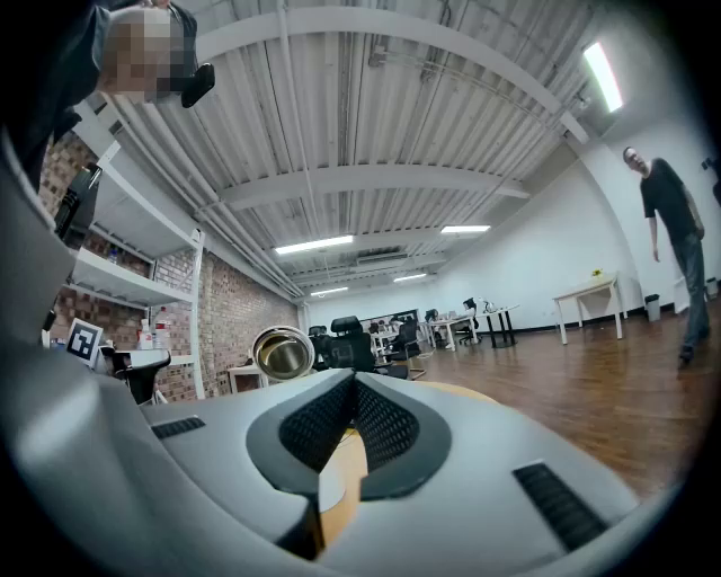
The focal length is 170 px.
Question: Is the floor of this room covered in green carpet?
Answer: No, the floor is brown and looks like wood.

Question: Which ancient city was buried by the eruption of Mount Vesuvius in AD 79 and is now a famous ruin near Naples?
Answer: The city was Pompeii.

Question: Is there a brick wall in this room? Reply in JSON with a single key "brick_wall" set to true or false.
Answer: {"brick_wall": true}

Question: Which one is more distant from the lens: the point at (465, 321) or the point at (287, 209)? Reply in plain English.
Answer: Given the point at (465, 321) and the point at (287, 209), the farther one from the lens is the point at (465, 321).

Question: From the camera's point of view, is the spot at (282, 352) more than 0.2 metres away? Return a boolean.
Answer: true

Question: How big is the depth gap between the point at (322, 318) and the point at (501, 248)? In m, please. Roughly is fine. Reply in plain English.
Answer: With the point at (501, 248) set to zero depth, the point at (322, 318) sits at 1.5 metres.

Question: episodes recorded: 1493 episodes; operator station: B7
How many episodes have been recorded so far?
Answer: So far, 1493 episodes have been recorded.

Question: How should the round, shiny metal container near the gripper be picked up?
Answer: Grip it gently by its side or rim and keep it level in case there is something inside.

